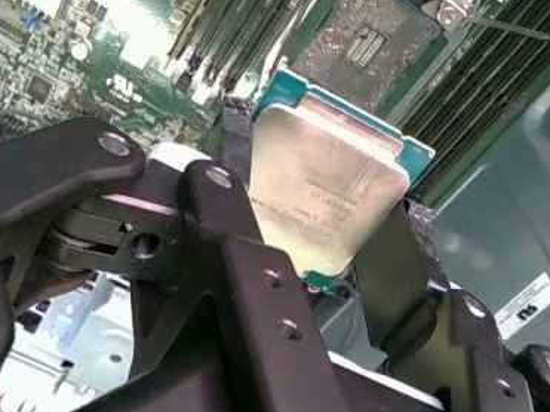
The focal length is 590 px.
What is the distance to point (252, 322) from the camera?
0.245ft

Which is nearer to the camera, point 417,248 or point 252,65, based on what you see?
point 417,248

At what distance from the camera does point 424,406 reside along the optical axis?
89 millimetres

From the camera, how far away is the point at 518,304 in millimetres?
248

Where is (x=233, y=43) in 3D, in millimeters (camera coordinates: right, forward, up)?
(-21, 296, 81)

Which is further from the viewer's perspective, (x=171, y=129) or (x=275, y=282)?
(x=171, y=129)

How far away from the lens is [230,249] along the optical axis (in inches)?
3.42

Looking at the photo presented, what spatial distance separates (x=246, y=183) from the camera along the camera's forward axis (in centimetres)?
11.8

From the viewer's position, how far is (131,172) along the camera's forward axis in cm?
10.1

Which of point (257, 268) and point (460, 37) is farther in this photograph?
point (460, 37)

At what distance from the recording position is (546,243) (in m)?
0.252

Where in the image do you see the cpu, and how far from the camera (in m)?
(328, 181), 0.146 m

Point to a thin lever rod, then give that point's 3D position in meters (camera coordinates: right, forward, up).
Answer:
[521, 30], at (0.120, 0.289, 0.085)

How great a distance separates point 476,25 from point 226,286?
25.5 centimetres

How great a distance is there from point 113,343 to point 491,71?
0.780 ft

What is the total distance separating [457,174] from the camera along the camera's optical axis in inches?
13.13

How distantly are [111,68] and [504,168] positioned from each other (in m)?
0.211

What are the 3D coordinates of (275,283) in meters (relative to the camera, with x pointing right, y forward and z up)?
(0.000, 0.086, -0.011)

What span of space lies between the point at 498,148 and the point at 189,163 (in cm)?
25.0
